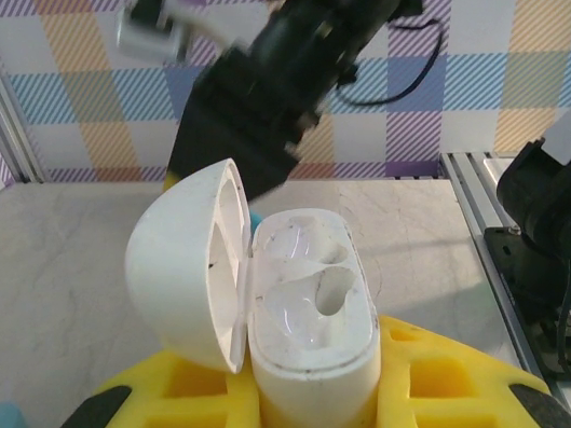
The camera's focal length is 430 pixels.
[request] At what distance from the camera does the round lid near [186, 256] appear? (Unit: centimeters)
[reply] Roughly 5.8 cm.
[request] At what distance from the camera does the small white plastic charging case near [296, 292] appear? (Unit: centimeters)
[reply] Roughly 6.9 cm.
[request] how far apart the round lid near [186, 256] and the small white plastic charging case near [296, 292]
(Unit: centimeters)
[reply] Roughly 2.0 cm.
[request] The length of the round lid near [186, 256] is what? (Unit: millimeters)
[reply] Roughly 30 mm.
